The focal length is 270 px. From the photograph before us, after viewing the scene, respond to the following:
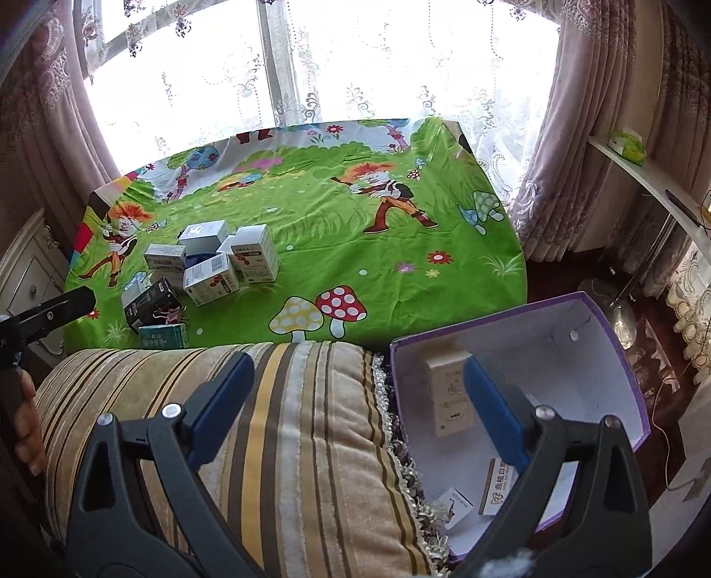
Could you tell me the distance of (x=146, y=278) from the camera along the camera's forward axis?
37.4cm

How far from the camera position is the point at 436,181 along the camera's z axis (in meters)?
0.472

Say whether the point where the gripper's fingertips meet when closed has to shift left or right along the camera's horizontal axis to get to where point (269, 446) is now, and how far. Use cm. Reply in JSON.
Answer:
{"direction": "left", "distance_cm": 5.5}

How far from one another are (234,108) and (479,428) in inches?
38.64

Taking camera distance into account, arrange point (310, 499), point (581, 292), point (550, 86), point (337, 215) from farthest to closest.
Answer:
point (550, 86) > point (337, 215) > point (581, 292) > point (310, 499)

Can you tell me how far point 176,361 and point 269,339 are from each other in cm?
11.4

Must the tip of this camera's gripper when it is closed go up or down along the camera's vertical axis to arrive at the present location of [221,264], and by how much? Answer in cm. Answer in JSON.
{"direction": "up", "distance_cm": 5.2}

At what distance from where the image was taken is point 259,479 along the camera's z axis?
0.370 feet

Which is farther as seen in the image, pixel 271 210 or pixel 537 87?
pixel 537 87

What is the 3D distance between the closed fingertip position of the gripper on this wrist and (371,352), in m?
0.173

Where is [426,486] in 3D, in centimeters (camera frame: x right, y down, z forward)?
(8.0, 25.1, 24.9)

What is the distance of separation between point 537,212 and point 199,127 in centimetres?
122.8

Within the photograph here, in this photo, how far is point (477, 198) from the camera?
0.402m

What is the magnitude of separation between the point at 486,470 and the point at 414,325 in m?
0.217

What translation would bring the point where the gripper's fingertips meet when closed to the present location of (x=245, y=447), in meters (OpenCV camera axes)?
(-0.070, 0.066, 0.002)

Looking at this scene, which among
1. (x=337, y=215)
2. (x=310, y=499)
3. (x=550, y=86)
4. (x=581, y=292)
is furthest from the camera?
(x=550, y=86)

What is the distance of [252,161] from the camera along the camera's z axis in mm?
641

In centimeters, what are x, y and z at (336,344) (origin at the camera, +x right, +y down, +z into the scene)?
(-2.4, 6.9, 27.2)

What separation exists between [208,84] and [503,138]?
3.299 feet

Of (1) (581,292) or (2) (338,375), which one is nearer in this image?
(2) (338,375)

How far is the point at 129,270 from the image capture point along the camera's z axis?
0.392 meters

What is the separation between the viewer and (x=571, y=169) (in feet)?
2.280

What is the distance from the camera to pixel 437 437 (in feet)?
0.949

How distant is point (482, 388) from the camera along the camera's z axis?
9.0 cm

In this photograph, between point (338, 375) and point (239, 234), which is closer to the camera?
point (338, 375)

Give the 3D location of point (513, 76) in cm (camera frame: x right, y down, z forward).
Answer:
(50.6, -65.6, 61.0)

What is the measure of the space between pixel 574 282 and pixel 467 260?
3.805ft
